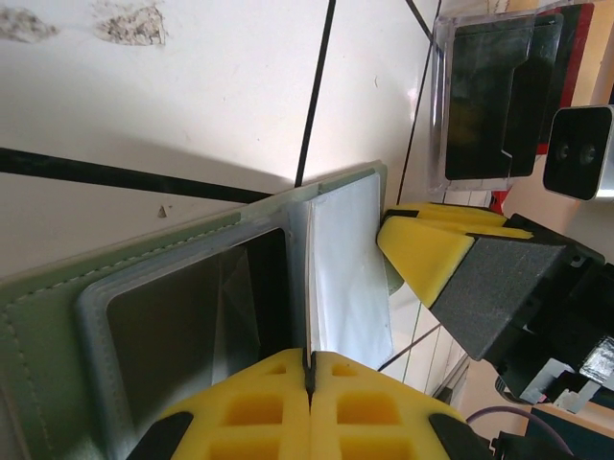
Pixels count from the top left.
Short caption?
Robot grippers at an open green holder

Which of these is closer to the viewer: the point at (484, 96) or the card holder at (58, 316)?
The card holder is closest.

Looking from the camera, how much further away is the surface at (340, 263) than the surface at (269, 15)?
By about 5 cm.

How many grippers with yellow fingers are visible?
There are two grippers with yellow fingers.

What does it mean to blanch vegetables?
Boil briefly, then chill in ice water

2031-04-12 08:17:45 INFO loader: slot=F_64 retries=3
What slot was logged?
The logged slot is F_64.

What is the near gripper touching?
Its closed fingertips are at the edge of the white sheet-like piece in the middle of the stitched item.

